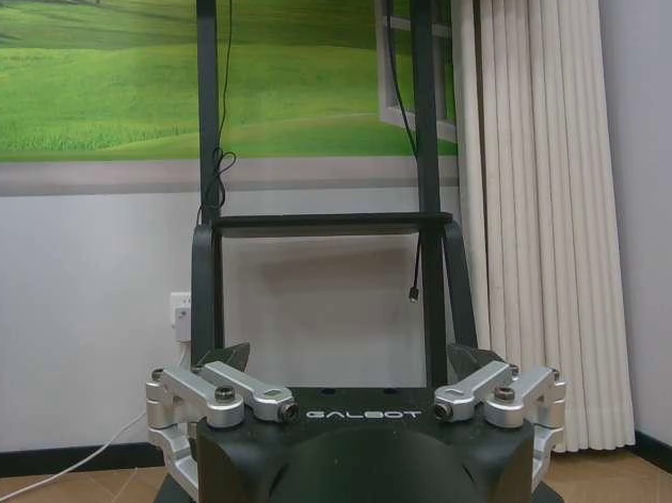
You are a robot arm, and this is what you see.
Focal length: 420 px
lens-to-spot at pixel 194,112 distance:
105 cm
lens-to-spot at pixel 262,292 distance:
106 cm
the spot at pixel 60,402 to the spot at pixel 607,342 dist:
134 cm
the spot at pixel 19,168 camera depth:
100 cm
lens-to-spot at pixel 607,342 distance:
101 cm
